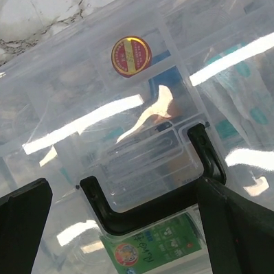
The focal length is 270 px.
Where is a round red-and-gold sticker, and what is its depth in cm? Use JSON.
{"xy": [132, 54], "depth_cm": 15.5}
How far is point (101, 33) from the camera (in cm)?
15.5
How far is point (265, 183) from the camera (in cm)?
15.3
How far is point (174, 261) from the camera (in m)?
0.166
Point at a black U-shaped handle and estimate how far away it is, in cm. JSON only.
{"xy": [140, 218], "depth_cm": 15.8}
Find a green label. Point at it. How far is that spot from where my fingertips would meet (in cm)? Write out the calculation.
Where the fingertips would meet: pixel (123, 183), depth ≈ 14.9 cm
Green label: pixel (151, 248), depth ≈ 16.5 cm
Ahead = object depth - fingertip depth = 16.5 - 14.9 = 1.6 cm
Right of the fingertips ≈ 1.6 cm
Down from the fingertips ≈ 4.2 cm
Distance = √(ahead² + right² + down²) = √(1.6² + 1.6² + 4.2²) = 4.8 cm
